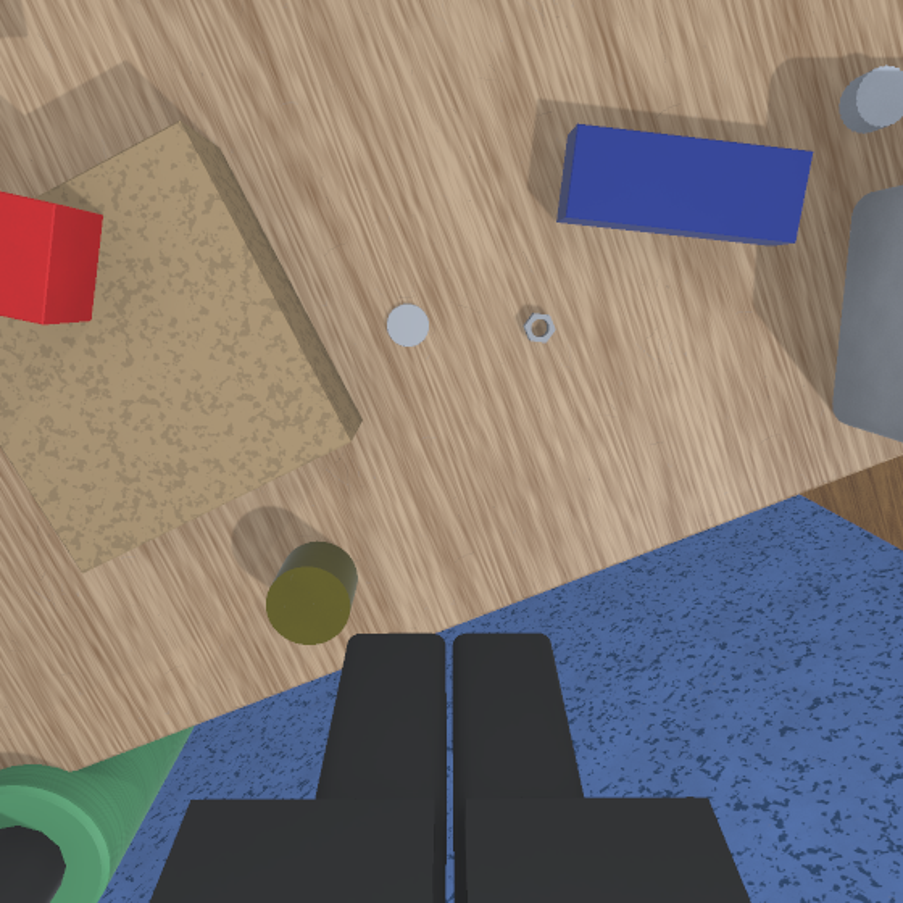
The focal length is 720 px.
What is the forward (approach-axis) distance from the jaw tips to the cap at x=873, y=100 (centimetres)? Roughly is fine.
The cap at x=873, y=100 is 27 centimetres ahead.

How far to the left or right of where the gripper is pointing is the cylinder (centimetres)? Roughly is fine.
6 centimetres to the left or so.

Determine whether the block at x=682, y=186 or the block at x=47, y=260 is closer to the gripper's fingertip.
Should be the block at x=47, y=260.

